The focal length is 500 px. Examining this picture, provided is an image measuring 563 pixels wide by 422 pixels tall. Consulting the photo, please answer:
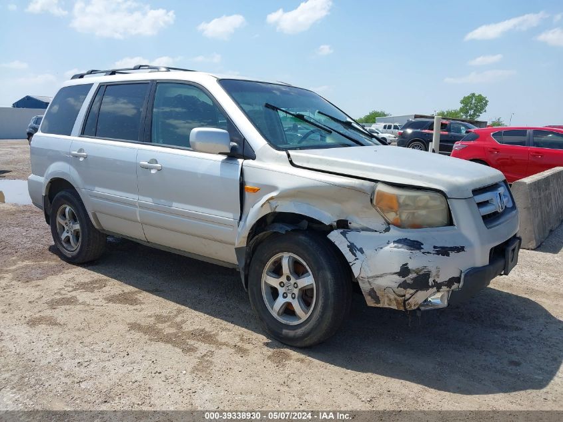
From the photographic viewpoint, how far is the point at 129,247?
6.05 metres

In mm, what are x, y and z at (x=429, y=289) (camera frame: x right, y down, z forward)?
(902, 479, 3028)

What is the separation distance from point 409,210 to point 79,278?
3.42 meters

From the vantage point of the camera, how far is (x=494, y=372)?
127 inches

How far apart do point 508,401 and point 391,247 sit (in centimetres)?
110

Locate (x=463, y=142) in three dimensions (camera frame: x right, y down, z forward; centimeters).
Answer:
(437, -165, 1196)

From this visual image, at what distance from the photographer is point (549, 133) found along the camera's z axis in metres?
10.6

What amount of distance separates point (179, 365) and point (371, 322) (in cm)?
159

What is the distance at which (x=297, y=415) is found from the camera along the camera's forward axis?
271cm

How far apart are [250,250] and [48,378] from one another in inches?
61.0

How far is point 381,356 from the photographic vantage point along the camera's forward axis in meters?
3.43

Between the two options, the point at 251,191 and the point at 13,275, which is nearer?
the point at 251,191

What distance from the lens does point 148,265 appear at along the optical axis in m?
5.40

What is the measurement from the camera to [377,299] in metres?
3.15

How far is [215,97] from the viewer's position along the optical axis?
3978 millimetres

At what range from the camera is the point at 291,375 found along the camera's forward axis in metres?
3.15

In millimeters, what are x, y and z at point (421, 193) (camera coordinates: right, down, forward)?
(869, -112, 3098)

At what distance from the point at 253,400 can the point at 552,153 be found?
383 inches

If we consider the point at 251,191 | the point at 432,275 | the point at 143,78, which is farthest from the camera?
the point at 143,78

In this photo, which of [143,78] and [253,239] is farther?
[143,78]

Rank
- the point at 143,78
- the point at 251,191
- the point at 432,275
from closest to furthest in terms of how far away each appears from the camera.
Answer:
1. the point at 432,275
2. the point at 251,191
3. the point at 143,78

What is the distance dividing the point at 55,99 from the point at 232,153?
2949mm

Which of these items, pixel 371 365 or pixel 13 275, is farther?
pixel 13 275
